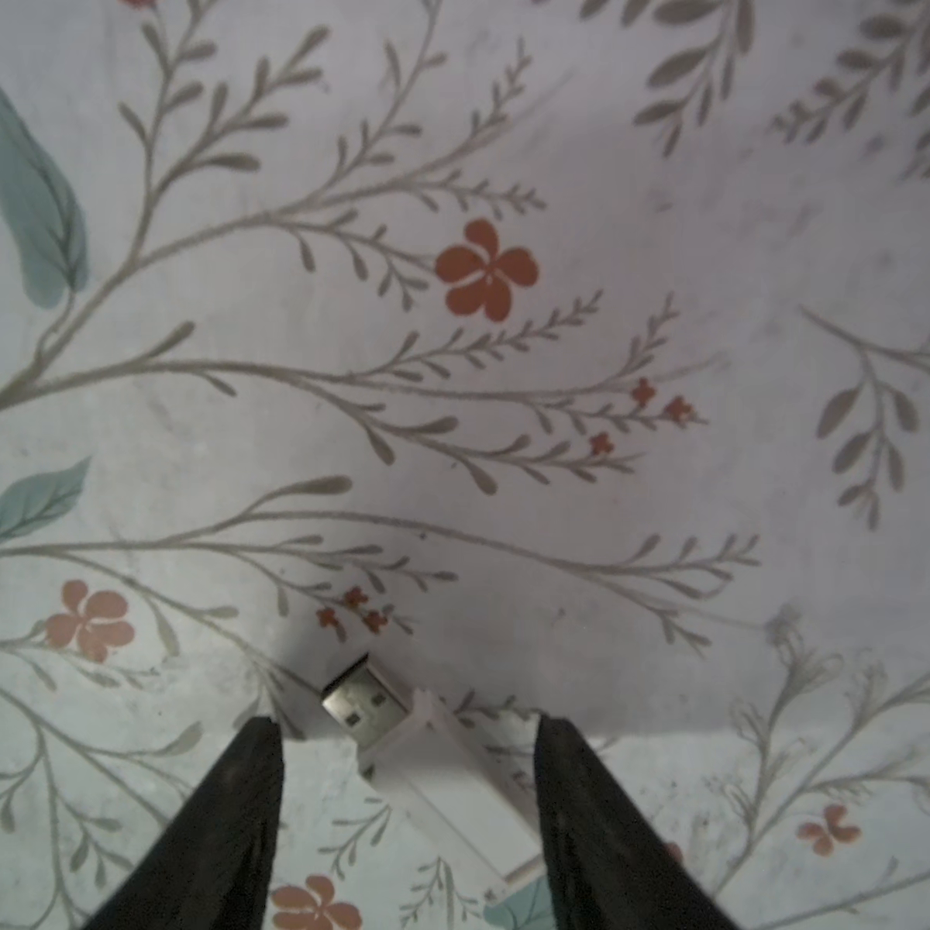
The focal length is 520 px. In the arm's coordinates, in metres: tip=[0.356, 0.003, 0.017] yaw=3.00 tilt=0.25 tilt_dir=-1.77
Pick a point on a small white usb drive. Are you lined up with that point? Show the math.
Small white usb drive: pixel (421, 760)
Where the gripper would land: (411, 752)
Offset right in the image ≈ 0.001 m
Offset up in the image ≈ -0.002 m
Image right, in the arm's axes = (cos(yaw), sin(yaw)) = (cos(3.00), sin(3.00)) = (-0.990, 0.141)
Image up, in the arm's axes = (-sin(yaw), cos(yaw)) = (-0.141, -0.990)
Move = offset right · image right + offset up · image up = 0.001 · (-0.990, 0.141) + (-0.002) · (-0.141, -0.990) = (-0.001, 0.002) m
Target = tip + move = (0.356, 0.003) + (-0.001, 0.002) = (0.355, 0.005) m
Length of the move = √((-0.001)² + 0.002²) = 0.002 m
Lined up (within 0.02 m)? 0.002 < 0.02, so yes
